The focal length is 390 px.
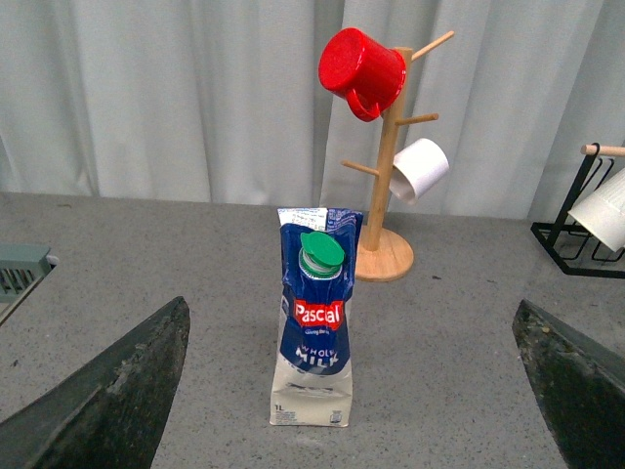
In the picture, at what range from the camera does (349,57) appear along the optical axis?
0.387 meters

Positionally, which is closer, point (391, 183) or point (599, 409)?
point (599, 409)

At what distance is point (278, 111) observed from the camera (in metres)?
0.615

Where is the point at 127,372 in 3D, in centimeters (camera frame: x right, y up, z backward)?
(-3.4, -2.4, -7.1)

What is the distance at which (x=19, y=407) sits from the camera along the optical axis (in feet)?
1.198

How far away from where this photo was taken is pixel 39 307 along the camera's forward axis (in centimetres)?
47.3

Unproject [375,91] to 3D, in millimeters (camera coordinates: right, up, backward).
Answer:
(66, 156, -407)

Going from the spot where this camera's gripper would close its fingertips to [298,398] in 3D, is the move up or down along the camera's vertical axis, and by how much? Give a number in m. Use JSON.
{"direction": "down", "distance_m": 0.117}

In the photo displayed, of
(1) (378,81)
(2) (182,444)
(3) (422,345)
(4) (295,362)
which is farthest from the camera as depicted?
(3) (422,345)

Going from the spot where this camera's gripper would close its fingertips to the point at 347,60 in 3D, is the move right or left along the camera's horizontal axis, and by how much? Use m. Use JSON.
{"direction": "right", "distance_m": 0.024}

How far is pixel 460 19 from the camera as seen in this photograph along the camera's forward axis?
530mm

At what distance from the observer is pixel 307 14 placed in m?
0.544

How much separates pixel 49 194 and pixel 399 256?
2.071 feet

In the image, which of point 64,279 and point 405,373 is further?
point 64,279

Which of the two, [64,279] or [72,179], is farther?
[72,179]

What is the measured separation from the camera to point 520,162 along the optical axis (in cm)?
66.0

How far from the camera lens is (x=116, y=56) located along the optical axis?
579mm

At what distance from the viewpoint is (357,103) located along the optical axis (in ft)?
1.304

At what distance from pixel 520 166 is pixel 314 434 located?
558mm

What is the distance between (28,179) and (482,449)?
80.2 centimetres

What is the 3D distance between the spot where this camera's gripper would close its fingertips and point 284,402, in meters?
0.272

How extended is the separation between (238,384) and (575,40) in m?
0.643

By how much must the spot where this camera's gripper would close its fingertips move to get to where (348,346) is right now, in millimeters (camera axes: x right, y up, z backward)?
(16, -61, -192)

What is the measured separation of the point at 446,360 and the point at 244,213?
40.8 centimetres

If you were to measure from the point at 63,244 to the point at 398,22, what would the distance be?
0.590 metres

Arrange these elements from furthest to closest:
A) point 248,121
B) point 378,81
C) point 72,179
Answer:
1. point 72,179
2. point 248,121
3. point 378,81

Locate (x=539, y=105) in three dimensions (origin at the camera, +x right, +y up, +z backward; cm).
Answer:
(35.2, 21.1, -60.0)
